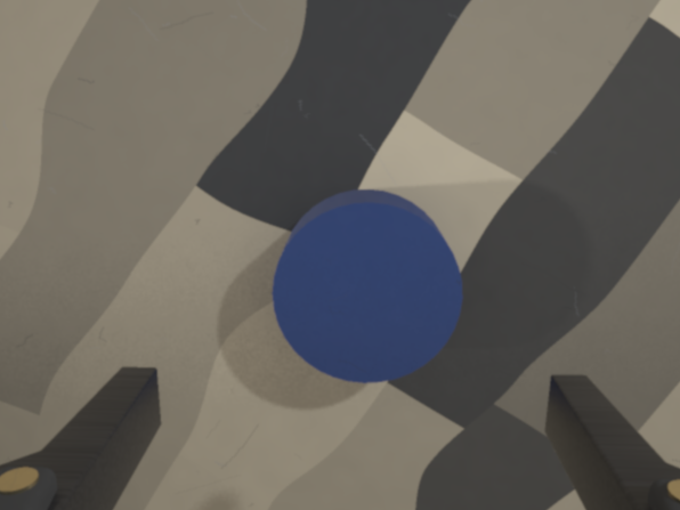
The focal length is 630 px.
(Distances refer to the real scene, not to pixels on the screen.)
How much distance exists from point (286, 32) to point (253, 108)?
0.023 m

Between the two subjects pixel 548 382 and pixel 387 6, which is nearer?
pixel 387 6

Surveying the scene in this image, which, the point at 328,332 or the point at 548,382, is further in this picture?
the point at 548,382

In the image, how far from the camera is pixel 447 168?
186mm

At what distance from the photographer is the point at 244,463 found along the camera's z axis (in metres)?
0.213

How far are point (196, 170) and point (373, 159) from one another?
53mm

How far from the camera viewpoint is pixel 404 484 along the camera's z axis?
0.703 feet

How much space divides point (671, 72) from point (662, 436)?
11.7 centimetres

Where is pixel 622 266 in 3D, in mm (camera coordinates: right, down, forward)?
(87, 3, 193)

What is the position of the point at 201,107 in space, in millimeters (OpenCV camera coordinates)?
(-40, -43, 183)

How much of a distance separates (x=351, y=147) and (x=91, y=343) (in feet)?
0.343

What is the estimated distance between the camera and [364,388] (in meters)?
0.205

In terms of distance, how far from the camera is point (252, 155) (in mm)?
186

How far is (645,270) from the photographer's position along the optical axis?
19.3cm

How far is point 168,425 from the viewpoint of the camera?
21.0cm

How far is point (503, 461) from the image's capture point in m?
0.211
